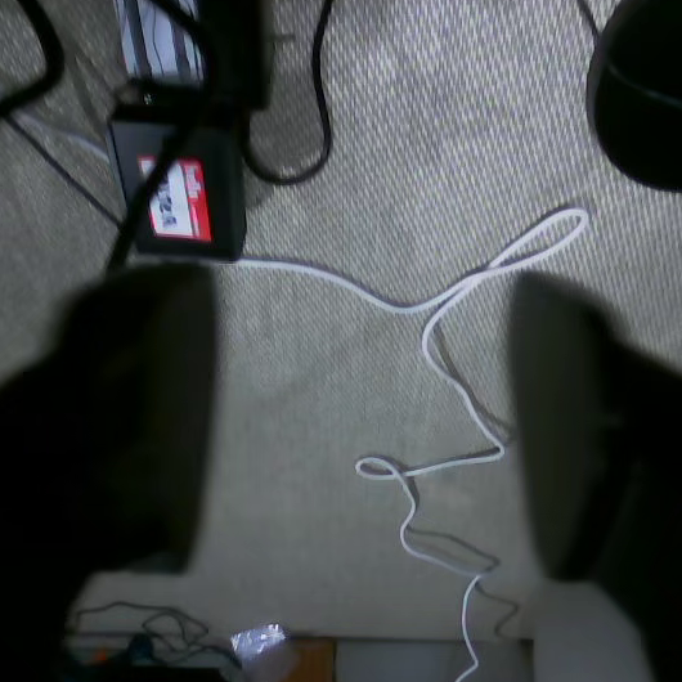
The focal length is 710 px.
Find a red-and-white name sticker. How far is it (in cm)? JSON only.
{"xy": [178, 206], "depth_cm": 56.1}
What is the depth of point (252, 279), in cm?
71.4
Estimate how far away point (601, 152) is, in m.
0.607
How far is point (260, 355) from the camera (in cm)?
79.5
